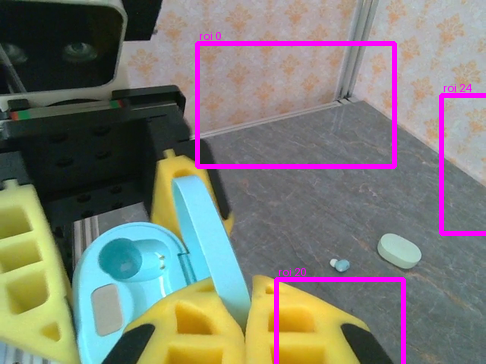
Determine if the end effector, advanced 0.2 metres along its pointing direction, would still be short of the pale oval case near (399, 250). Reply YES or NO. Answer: YES
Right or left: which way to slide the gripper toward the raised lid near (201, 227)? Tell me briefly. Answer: Left for the raised lid near (201, 227).
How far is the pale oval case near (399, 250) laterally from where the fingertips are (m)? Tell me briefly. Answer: Estimate: 0.230 metres right.
